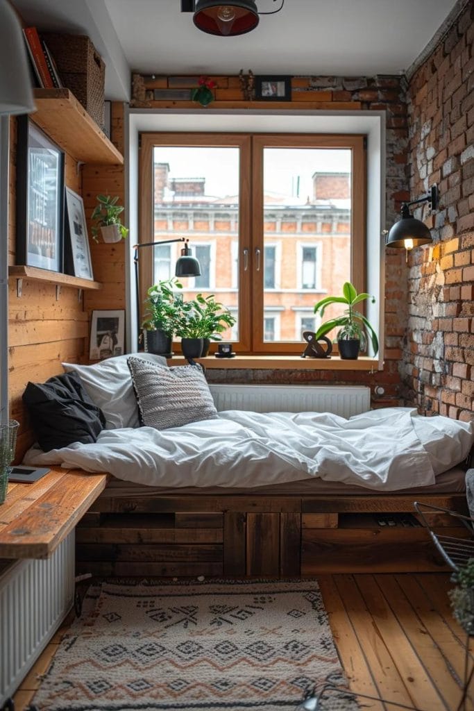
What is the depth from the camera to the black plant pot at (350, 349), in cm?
385.4
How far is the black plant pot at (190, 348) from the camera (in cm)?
376.8
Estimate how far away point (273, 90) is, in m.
3.840
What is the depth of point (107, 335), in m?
3.787
